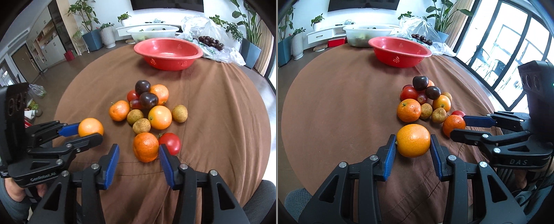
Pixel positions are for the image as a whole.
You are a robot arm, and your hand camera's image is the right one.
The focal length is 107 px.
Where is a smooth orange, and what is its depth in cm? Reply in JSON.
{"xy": [413, 140], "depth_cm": 10.1}
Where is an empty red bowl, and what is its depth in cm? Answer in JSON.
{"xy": [399, 49], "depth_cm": 35.0}
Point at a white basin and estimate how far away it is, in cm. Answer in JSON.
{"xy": [367, 33], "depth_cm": 28.0}
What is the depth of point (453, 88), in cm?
29.2
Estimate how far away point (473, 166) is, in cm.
6.9
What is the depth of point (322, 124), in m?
0.117
